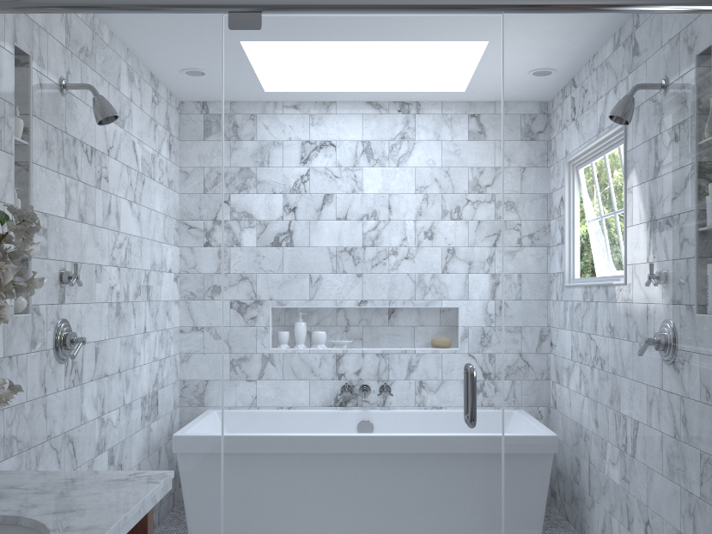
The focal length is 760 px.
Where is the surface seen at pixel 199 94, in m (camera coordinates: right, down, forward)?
(-1.49, -1.65, 7.36)

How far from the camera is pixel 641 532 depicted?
15.6 feet

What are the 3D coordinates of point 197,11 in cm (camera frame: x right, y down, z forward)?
(-47, -75, 228)

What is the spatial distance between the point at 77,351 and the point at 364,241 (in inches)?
106

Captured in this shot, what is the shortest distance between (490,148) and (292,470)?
12.0ft

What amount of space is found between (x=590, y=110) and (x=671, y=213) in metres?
1.56

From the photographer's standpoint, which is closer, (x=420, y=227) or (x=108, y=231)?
(x=108, y=231)

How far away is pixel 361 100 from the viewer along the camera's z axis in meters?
7.39

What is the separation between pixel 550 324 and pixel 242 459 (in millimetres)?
2882

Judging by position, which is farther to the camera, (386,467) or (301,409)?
(301,409)

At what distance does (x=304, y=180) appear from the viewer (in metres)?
7.04

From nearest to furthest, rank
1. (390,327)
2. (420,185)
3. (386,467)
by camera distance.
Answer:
(386,467) < (390,327) < (420,185)

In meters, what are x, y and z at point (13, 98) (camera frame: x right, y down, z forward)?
(-2.56, -1.26, 5.77)

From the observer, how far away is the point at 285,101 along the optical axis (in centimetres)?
742

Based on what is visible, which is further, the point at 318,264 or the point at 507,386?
the point at 318,264

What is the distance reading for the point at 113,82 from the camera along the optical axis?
657 centimetres

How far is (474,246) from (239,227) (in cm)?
211

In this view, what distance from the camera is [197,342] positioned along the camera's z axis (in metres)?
6.45

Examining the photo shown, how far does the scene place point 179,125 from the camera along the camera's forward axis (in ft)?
24.2

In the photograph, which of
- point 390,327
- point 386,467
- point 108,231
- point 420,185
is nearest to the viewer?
point 386,467

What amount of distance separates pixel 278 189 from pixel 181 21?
5.42 feet

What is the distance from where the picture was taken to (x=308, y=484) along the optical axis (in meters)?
5.16

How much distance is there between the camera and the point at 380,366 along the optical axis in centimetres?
622
